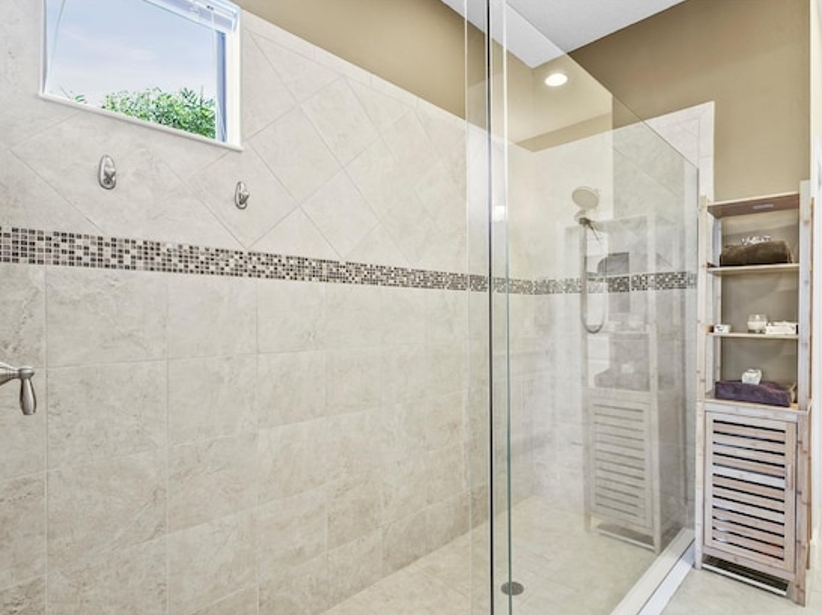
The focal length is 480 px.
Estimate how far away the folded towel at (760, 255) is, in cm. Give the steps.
Opposite edges: (719, 256), (791, 252)
Physical size ≈ 29.7 cm
Size in the image = √((791 - 719)² + (256 - 252)²) = 72 px
Depth = focal length × physical size / size in the image = 480 × 29.7 / 72 = 198.0 cm
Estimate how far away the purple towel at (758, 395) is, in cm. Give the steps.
Opposite edges: (714, 386), (793, 396)
Physical size ≈ 32.1 cm
Size in the image = √((793 - 714)² + (396 - 386)²) = 80 px
Depth = focal length × physical size / size in the image = 480 × 32.1 / 80 = 192.6 cm
